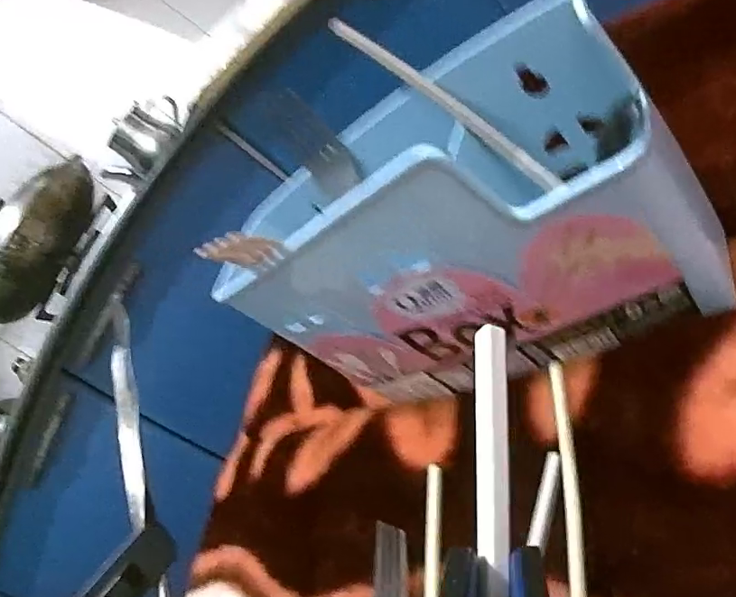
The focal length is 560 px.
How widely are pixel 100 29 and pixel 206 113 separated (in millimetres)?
653

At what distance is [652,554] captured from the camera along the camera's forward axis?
0.129 metres

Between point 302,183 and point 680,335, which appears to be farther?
point 302,183

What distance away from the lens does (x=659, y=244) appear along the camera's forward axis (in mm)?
158

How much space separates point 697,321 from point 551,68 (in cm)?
10.5

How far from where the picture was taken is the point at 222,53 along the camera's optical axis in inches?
35.61

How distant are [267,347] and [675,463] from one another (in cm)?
39.3

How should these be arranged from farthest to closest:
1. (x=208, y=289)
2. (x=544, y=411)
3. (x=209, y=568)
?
(x=208, y=289) > (x=209, y=568) > (x=544, y=411)

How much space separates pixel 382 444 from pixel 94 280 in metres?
0.565

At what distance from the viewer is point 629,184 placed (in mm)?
145

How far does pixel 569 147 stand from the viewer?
20.3 centimetres

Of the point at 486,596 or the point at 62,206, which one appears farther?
the point at 62,206

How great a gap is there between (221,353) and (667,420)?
680 millimetres

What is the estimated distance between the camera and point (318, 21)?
2.430 feet

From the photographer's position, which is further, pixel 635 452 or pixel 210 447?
pixel 210 447

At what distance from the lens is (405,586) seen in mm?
198

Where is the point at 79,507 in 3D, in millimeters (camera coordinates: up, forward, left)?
(-269, 693, 437)

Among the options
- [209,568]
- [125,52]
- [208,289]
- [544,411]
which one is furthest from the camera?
[125,52]

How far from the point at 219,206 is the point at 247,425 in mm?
382

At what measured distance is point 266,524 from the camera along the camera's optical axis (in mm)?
316

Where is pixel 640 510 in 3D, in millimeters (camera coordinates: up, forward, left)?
(-62, 141, -80)

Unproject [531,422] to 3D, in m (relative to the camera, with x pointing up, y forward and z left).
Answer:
(-0.047, 0.201, -0.062)

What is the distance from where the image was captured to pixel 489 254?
0.581 feet
